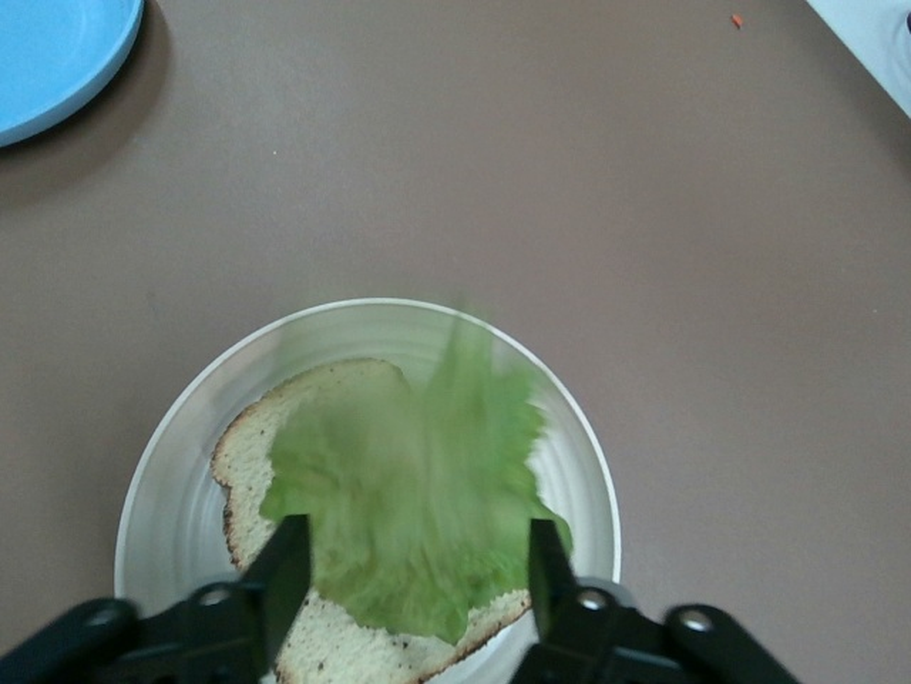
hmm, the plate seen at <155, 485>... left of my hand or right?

left

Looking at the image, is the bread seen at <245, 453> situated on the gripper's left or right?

left

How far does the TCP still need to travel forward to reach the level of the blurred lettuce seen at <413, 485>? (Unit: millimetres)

about 27 mm

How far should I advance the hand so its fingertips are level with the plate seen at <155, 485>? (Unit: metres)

about 0.056 m

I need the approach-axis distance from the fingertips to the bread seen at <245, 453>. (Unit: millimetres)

about 67 mm

